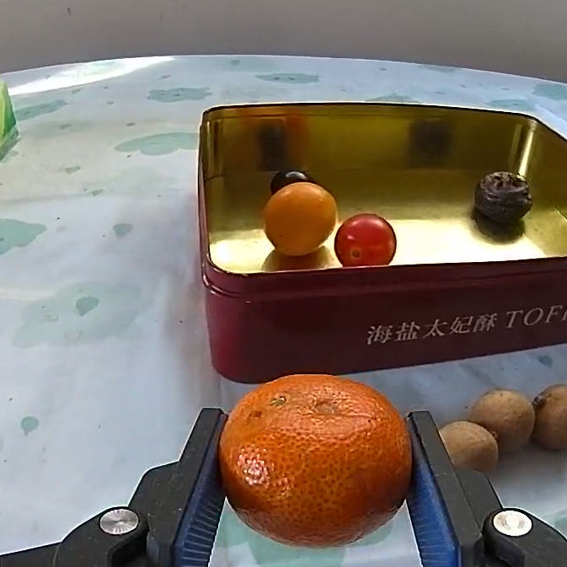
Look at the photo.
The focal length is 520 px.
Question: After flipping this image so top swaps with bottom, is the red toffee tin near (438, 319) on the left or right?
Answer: right

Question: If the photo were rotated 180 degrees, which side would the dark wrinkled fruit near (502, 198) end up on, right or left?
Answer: left

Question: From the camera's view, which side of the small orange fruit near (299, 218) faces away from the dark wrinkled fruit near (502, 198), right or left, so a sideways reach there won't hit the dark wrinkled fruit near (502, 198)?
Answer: left

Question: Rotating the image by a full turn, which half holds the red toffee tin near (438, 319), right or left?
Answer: right

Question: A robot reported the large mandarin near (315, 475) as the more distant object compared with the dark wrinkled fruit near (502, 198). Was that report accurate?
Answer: no

